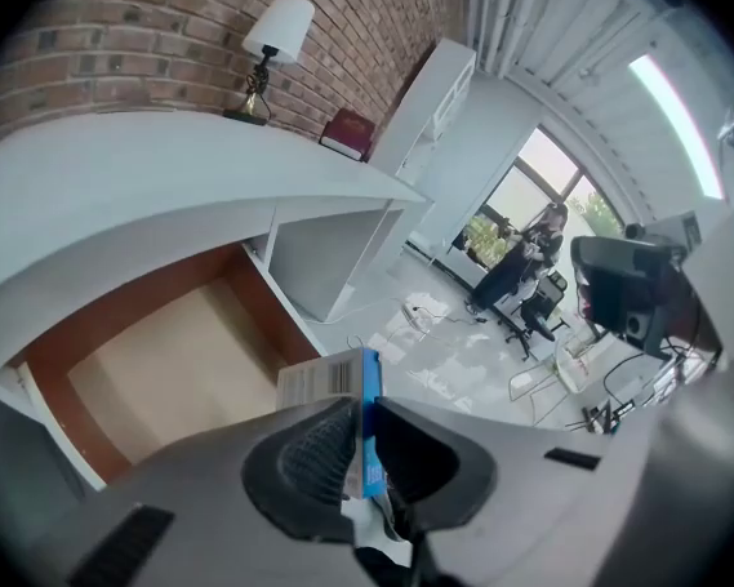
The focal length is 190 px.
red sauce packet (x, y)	red sauce packet not found
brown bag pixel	brown bag not visible
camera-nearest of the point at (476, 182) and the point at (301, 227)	the point at (301, 227)
